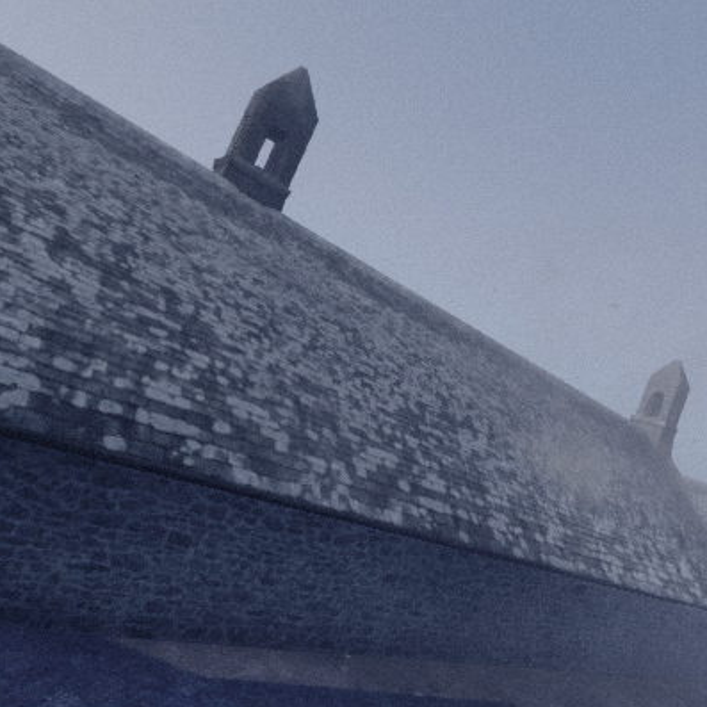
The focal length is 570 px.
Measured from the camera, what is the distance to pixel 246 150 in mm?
16163

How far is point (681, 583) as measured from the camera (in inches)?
760

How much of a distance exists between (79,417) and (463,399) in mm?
11085

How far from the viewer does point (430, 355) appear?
17741mm

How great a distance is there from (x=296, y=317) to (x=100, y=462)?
636 centimetres

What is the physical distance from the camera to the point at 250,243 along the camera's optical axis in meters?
15.3

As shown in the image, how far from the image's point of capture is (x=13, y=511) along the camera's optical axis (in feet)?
28.7

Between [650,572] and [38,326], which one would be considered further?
[650,572]

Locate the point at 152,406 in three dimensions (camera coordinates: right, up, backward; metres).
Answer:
(-3.31, -0.92, -10.04)

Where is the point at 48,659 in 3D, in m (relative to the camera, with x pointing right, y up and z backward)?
(-4.24, -4.35, -8.52)

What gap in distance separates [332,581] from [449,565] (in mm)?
3107

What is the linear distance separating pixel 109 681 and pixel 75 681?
45 centimetres

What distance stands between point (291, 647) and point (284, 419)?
4.48 m

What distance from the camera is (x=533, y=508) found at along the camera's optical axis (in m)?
15.9

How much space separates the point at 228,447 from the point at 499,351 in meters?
13.5

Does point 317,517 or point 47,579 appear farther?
point 317,517

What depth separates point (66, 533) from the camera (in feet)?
29.9

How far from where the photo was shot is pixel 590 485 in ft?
63.0

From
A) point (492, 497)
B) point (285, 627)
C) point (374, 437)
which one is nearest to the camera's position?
point (285, 627)

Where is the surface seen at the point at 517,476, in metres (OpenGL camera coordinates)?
(4.91, -3.67, -16.33)

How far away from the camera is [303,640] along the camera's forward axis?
37.4 ft

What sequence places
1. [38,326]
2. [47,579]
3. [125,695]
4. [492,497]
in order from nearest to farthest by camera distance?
[125,695] → [47,579] → [38,326] → [492,497]

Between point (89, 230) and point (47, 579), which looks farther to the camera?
point (89, 230)
